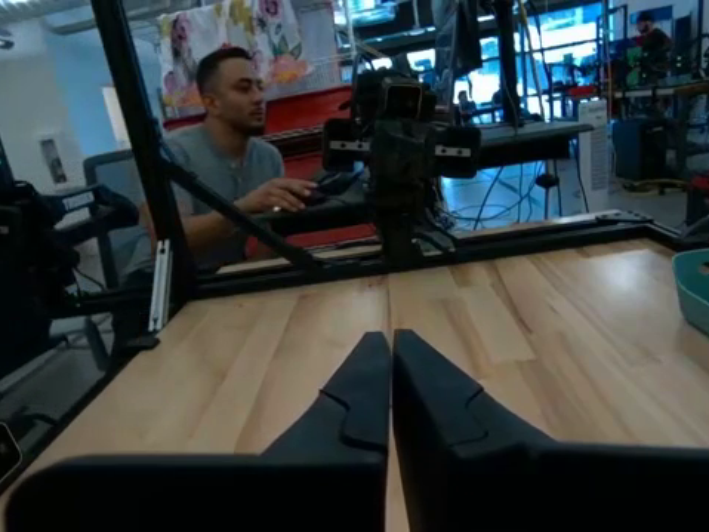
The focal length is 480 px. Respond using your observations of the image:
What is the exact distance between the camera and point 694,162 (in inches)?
154.12

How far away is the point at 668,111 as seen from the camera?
4131 mm

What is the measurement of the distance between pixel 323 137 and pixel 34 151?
4495 mm

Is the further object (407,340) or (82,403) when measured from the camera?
(82,403)

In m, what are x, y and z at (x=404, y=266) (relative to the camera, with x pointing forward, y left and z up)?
(0.756, -0.077, 0.000)

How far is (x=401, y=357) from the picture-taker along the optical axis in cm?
9.0

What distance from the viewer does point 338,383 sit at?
7.9 centimetres

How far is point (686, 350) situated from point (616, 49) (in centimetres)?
475.5

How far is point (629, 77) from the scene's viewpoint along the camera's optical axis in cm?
429.1

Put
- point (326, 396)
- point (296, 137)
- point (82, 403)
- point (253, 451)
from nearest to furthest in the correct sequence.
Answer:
point (326, 396), point (253, 451), point (82, 403), point (296, 137)

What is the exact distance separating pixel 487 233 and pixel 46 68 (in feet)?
15.567

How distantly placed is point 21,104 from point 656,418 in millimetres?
4970

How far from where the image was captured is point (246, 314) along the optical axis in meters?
0.682

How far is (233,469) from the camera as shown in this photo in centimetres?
3.6

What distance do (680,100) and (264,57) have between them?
11.160ft

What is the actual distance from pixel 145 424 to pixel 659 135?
15.414 ft

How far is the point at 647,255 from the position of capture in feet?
2.139

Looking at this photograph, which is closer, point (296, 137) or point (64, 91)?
point (296, 137)

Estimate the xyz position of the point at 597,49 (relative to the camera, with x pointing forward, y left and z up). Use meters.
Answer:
(4.264, -2.099, 1.874)

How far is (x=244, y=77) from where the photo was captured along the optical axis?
1151 mm

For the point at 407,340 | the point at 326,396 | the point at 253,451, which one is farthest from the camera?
the point at 253,451

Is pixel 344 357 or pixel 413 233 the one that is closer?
pixel 344 357

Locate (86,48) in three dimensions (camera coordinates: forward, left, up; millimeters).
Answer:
(4405, 2523, 2046)
